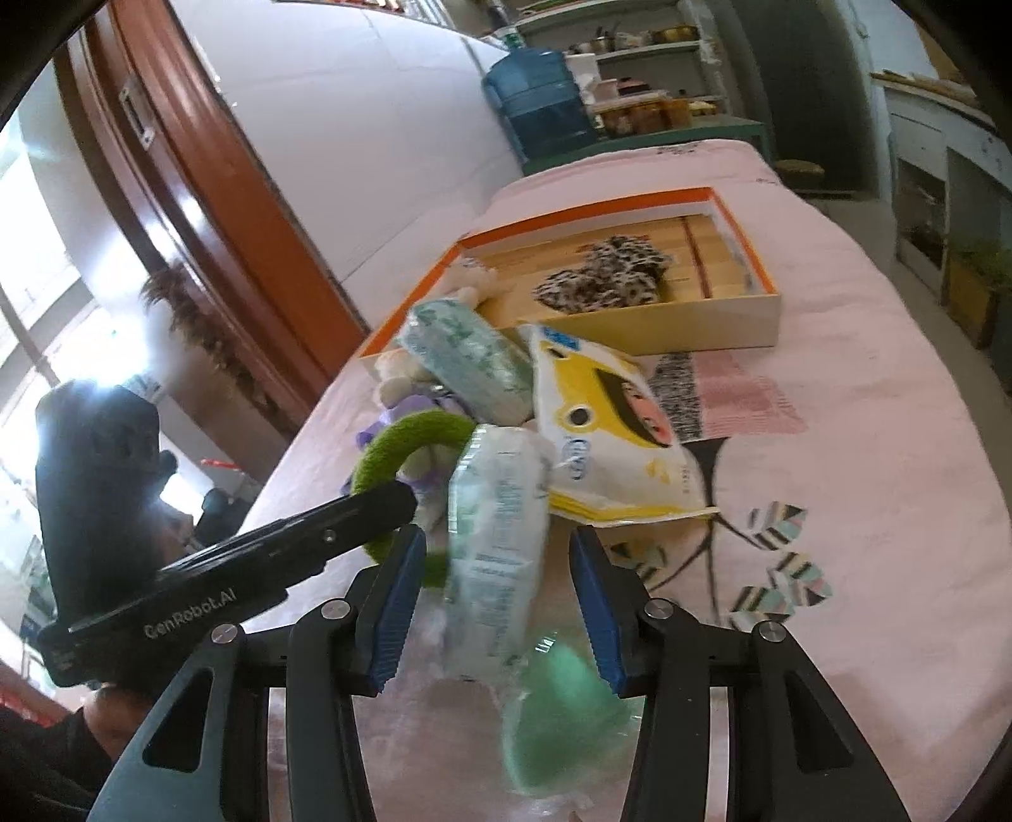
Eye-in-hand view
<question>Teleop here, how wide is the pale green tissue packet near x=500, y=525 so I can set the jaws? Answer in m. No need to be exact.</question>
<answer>Approx. 0.03 m.</answer>
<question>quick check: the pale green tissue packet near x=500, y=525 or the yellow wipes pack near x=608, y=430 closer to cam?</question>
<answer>The pale green tissue packet.</answer>
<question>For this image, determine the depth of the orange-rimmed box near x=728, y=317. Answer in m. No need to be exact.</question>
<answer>Approx. 0.18 m.</answer>
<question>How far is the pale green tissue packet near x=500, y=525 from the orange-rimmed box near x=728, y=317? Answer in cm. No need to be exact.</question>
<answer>Approx. 17 cm.</answer>
